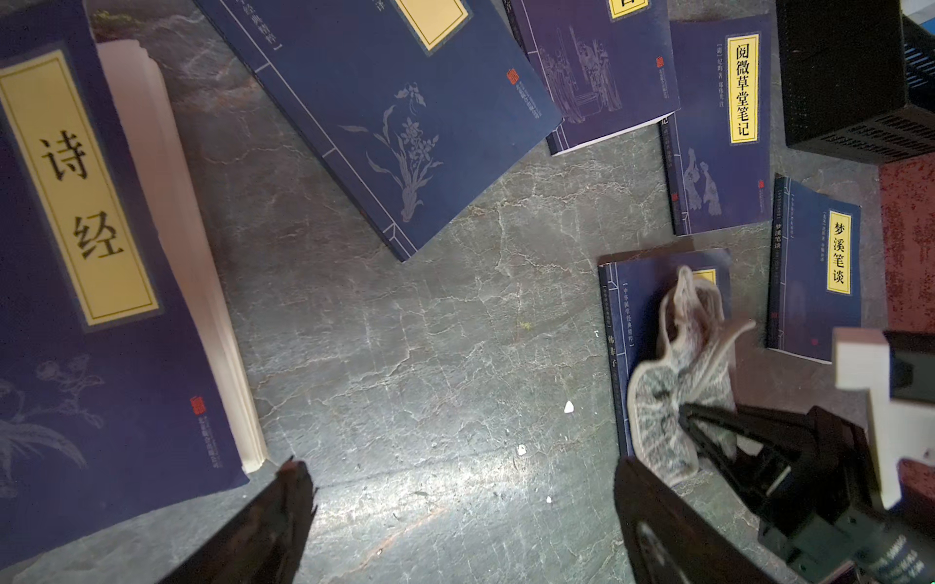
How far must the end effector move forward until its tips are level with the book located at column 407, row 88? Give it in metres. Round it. That'd be 0.16 m.
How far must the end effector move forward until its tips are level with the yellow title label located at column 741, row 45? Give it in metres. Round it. That'd be 0.32 m.
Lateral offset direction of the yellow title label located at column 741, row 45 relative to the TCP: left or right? Confirmed: right.
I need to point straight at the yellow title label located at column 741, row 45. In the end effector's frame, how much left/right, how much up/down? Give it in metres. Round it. The gripper should go 0.27 m right and 0.14 m up.
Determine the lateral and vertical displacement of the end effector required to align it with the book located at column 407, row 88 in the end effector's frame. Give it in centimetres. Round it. The sideways and vertical offset from the gripper's axis to the book located at column 407, row 88 is 3 cm left and 10 cm up.
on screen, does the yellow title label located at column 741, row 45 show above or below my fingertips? The yellow title label located at column 741, row 45 appears above the fingertips in the 2D image.
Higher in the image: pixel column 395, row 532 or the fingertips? In the image, the fingertips appear higher than pixel column 395, row 532.
